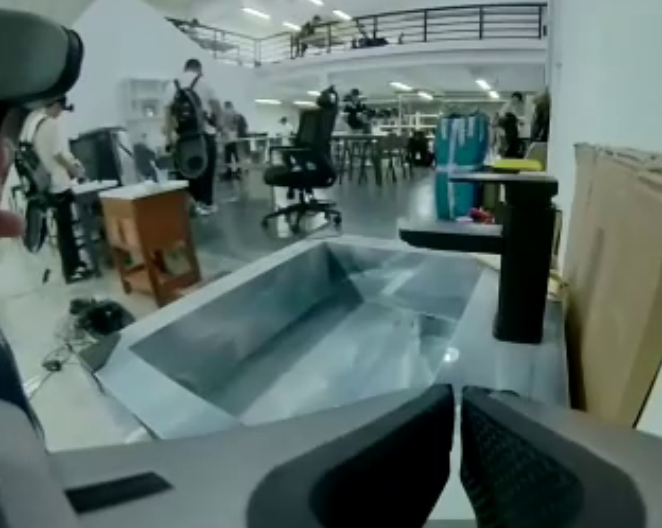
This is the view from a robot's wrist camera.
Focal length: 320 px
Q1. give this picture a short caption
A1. a metal basin in a busy workshop

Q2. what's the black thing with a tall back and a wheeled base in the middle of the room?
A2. it's an office chair.

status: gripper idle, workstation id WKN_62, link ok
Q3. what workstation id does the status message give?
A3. WKN_62

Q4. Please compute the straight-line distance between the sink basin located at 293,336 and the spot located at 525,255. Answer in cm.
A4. 43.6 cm

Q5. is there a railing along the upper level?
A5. yes, a dark railing runs along the upper level.

